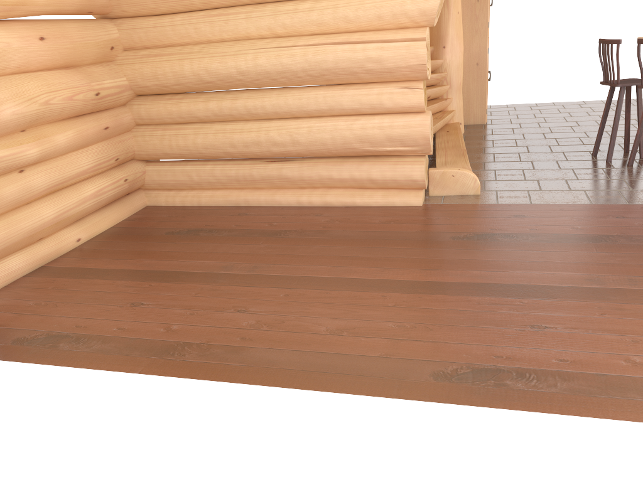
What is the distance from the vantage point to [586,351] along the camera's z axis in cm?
295

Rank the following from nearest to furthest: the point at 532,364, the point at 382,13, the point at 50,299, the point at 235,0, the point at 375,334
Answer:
the point at 532,364 → the point at 375,334 → the point at 50,299 → the point at 382,13 → the point at 235,0

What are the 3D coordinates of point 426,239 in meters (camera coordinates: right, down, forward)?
(0.87, -0.01, 4.61)

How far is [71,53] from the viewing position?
5.09m

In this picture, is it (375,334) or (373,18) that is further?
(373,18)

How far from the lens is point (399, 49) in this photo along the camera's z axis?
494 centimetres

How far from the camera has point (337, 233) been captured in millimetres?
4919

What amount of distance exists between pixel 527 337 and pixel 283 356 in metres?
1.38

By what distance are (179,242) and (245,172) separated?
46.8 inches

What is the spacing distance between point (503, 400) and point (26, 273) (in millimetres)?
3894

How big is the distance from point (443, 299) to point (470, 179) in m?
2.28

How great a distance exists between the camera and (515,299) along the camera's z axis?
3544mm

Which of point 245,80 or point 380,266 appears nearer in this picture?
point 380,266

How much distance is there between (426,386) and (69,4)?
4.64 meters

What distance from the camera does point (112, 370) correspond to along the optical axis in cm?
316

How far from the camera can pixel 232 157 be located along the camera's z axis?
5867 mm

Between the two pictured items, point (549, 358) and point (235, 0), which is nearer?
point (549, 358)

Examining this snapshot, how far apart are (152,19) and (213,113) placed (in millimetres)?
1117

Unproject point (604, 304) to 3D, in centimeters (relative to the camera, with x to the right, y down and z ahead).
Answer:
(172, 39, 339)

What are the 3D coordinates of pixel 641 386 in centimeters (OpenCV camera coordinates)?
(152, 69, 265)

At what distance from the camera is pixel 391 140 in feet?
17.3

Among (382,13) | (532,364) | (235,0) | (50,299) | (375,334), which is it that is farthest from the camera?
(235,0)

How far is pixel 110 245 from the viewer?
513 centimetres
